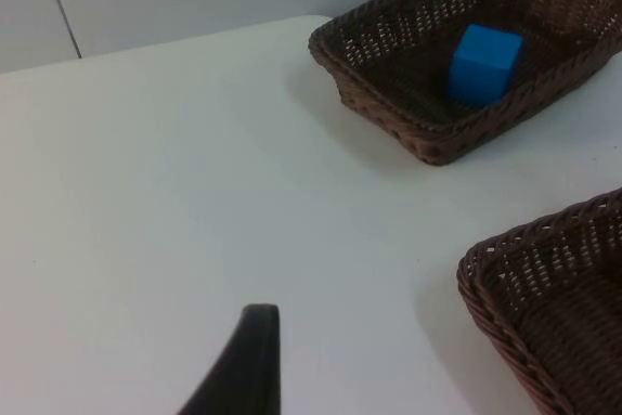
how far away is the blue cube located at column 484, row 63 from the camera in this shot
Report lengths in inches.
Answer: ~23.0in
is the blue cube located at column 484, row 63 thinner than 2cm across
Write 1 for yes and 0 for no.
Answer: 0
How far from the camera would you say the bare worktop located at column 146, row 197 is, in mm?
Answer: ~599mm
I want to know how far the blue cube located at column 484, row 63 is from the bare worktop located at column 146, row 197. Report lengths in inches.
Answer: ~12.7in
